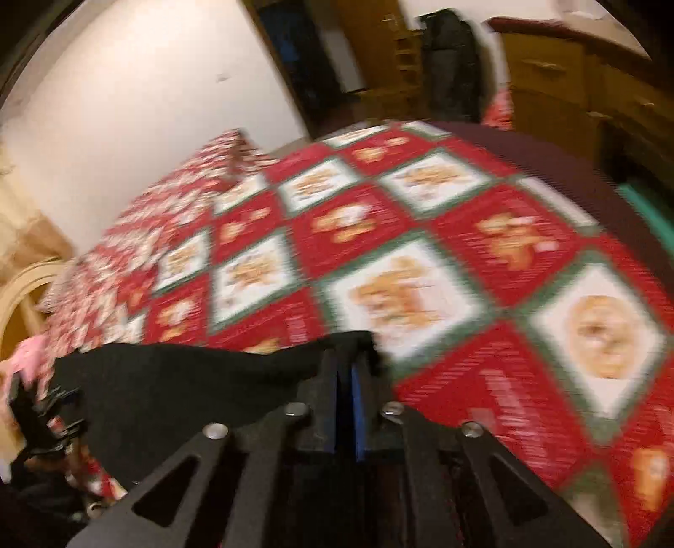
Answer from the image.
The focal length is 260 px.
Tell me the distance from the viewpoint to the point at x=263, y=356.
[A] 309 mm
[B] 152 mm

[B]

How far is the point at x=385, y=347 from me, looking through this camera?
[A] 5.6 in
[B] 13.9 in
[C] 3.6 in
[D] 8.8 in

[A]

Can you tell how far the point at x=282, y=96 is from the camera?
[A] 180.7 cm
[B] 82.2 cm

[A]

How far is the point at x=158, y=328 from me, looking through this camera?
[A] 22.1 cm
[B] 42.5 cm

[A]

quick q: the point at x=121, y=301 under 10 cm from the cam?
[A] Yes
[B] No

[B]

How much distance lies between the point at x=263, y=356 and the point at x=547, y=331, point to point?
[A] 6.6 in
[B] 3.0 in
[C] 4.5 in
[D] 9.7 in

[A]

